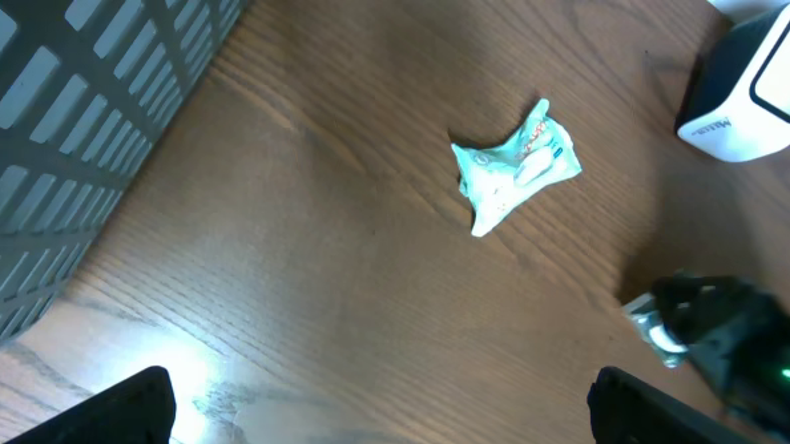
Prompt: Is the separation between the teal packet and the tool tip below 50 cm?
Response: Yes

